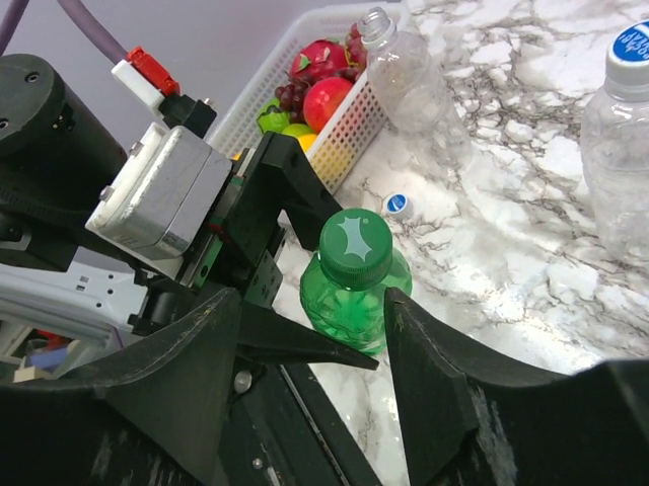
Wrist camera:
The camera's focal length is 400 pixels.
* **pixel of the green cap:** (355, 246)
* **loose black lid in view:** nope
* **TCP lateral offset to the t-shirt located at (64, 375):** not in frame
